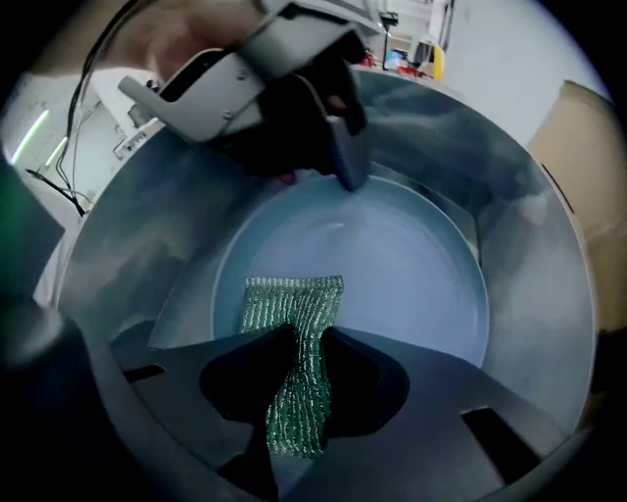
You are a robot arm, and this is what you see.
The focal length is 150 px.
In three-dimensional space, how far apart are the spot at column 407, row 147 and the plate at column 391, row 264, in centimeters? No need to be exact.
Roughly 16 cm.
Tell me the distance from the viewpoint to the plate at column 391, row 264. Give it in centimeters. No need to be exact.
Roughly 14 cm.
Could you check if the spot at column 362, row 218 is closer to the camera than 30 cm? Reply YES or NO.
YES
